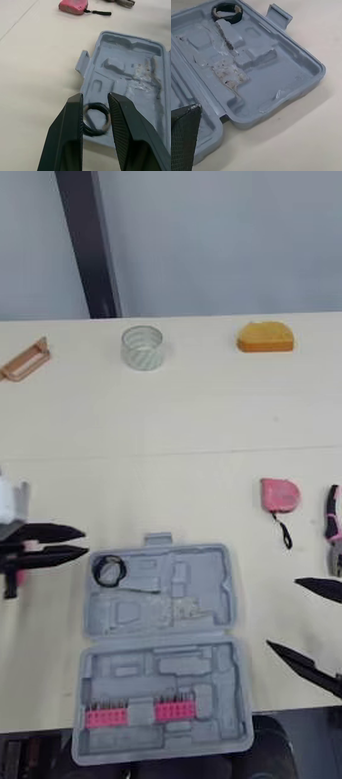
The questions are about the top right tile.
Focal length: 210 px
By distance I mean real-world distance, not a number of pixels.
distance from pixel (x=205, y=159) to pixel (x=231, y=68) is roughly 4.3 inches
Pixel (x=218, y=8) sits 12.3 inches from the camera.
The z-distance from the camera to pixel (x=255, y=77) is 10.1 inches.
